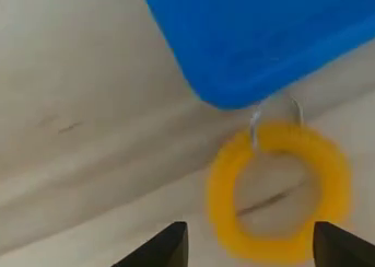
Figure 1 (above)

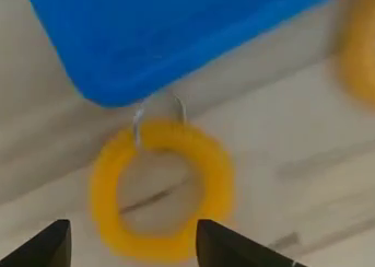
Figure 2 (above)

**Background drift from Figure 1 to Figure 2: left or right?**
left

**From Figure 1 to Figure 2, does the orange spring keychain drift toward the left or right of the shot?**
left

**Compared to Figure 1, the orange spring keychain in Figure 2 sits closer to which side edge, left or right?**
left

